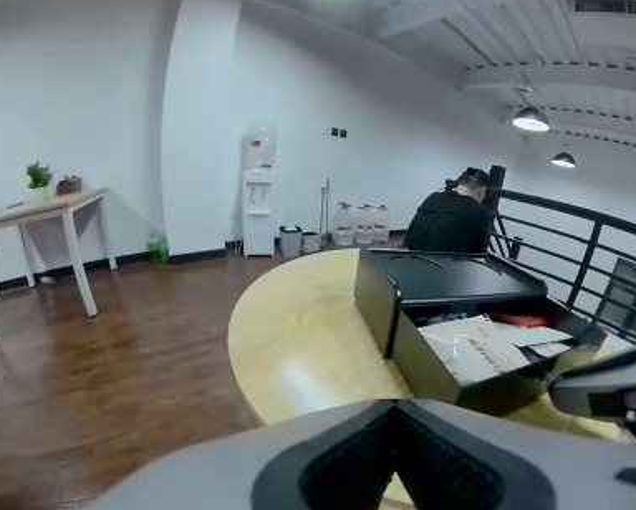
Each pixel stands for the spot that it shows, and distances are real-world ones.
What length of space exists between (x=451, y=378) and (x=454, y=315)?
0.341 ft

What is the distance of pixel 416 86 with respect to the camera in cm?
300.4

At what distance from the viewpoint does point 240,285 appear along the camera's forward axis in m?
2.032

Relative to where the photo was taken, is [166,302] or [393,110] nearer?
[166,302]

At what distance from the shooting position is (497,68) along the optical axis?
262.0 centimetres

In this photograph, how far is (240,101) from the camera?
2336mm

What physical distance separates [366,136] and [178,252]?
2477 millimetres

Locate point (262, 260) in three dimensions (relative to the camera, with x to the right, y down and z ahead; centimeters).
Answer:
(-55.0, 5.5, 255.7)

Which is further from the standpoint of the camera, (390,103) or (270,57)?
(390,103)

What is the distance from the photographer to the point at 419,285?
0.254m

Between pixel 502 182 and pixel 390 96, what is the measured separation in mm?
1853

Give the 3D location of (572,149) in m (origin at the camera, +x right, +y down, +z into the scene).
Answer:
(5.210, -2.496, 3.416)

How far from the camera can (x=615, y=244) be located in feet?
8.777

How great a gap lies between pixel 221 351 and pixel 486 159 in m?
5.221

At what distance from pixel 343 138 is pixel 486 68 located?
258.0cm

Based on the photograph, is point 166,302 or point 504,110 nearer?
point 166,302

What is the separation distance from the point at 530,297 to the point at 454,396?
209 mm

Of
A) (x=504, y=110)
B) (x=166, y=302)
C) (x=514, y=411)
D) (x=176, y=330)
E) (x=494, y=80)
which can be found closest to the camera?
(x=514, y=411)

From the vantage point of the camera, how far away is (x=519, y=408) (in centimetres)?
15.4

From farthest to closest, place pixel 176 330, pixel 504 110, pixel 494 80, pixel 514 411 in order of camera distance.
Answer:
pixel 504 110 → pixel 494 80 → pixel 176 330 → pixel 514 411

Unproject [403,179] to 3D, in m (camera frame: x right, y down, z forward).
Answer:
(1.189, -1.119, 3.425)

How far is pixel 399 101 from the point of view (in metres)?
3.005

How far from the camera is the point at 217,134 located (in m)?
2.239
